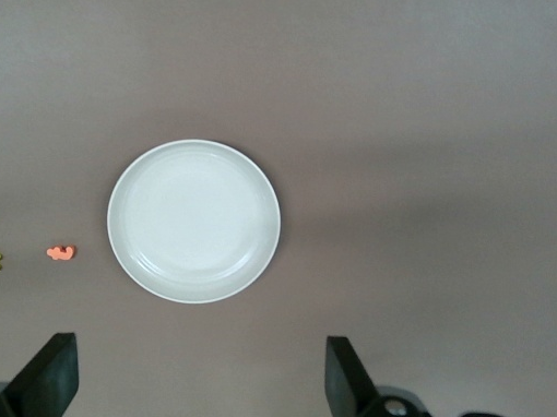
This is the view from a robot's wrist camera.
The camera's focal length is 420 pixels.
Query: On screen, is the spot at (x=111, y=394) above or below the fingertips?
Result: In the camera image, the spot at (x=111, y=394) is below the fingertips.
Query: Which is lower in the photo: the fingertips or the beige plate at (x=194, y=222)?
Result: The fingertips are lower in the photo.
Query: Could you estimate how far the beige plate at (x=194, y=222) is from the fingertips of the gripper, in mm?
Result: The beige plate at (x=194, y=222) sits 345 millimetres from the gripper's fingertips.
